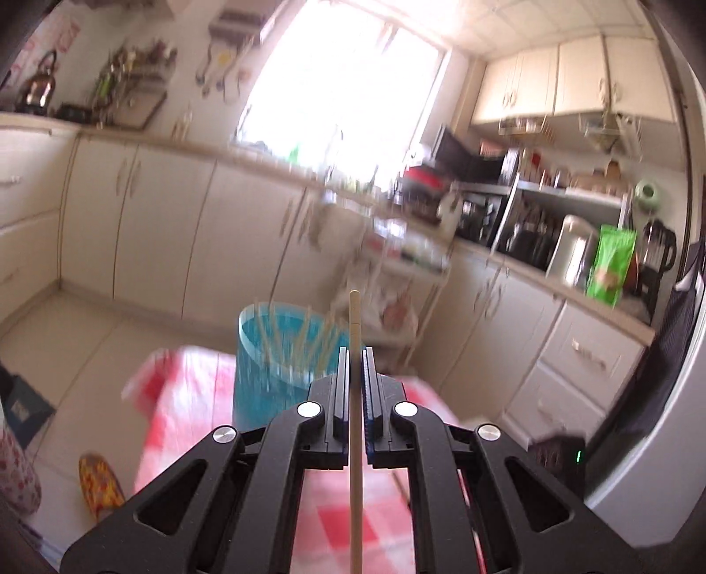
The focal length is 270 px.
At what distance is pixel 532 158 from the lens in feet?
4.238

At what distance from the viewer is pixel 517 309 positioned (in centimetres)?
86.1

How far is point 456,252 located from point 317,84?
131.2 cm

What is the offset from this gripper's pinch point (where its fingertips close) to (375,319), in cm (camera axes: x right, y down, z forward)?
(9.2, 8.2, 86.9)

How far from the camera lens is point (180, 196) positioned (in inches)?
33.67

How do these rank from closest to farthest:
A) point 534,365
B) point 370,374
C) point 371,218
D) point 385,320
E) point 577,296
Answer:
point 370,374, point 577,296, point 534,365, point 371,218, point 385,320

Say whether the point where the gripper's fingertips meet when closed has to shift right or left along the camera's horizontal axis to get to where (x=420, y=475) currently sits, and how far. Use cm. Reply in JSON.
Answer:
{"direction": "right", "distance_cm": 1.7}

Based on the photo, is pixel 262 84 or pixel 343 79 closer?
pixel 262 84

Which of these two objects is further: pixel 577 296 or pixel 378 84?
pixel 378 84

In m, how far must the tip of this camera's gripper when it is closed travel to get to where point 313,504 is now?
0.225

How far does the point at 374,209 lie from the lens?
1.092 metres

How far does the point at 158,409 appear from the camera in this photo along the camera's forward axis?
24.7cm

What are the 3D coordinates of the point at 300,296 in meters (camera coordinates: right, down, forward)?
(-0.212, 0.041, 1.141)

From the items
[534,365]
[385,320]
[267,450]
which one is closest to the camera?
[267,450]

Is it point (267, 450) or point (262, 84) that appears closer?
point (267, 450)

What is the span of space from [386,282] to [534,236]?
2.472ft

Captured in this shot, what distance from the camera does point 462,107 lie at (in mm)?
1505

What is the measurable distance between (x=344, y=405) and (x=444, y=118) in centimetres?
204.1

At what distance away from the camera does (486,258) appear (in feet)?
3.463

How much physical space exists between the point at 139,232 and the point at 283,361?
0.994m

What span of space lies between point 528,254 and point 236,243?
1.259m

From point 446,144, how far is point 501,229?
2.043ft

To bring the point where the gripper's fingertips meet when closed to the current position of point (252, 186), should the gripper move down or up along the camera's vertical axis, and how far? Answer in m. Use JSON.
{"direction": "up", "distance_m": 0.414}

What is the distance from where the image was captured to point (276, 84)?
4.154 ft

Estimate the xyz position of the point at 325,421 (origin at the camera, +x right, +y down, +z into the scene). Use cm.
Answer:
(-0.8, 4.2, 7.8)

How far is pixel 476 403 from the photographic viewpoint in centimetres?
91.1

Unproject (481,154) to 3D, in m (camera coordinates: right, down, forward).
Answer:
(0.867, -0.880, 1.500)
